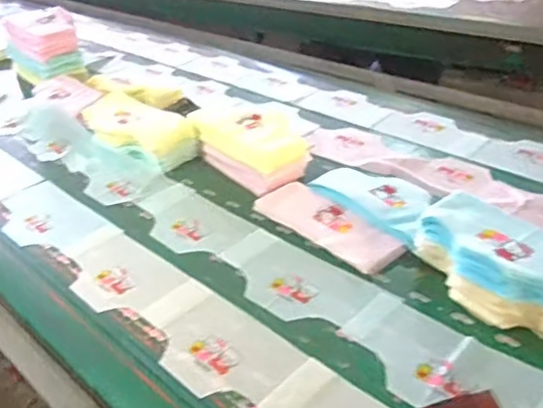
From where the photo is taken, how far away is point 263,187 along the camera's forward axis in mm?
1349

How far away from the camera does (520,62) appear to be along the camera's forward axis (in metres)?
2.142

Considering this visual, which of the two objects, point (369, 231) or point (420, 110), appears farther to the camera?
point (420, 110)

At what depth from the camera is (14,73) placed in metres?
2.147

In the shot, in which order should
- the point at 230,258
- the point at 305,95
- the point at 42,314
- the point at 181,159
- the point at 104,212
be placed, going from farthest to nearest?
the point at 305,95, the point at 181,159, the point at 104,212, the point at 230,258, the point at 42,314

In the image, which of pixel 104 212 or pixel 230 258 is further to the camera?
pixel 104 212

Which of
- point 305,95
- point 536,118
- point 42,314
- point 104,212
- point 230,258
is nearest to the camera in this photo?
point 42,314

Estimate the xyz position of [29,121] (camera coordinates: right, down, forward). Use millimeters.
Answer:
(-720, -246, 1725)

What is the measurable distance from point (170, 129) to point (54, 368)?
696 mm

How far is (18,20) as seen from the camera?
6.971ft

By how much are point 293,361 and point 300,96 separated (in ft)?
3.444

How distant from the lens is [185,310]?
1053 mm

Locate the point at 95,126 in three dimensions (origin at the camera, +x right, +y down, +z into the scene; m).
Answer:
(-0.476, -0.210, 1.573)

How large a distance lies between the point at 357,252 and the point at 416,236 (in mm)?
113

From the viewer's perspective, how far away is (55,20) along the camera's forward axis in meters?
2.077

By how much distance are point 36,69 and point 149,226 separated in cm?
107.0

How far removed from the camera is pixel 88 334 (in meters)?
1.004

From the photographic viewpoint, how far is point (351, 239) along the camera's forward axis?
3.869 ft

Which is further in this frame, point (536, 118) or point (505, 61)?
point (505, 61)

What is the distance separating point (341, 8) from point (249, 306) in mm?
2037

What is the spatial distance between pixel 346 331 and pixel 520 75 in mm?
1561

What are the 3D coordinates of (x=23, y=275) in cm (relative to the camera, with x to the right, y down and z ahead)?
(-48.4, 13.9, 114.7)

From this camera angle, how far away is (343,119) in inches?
66.80
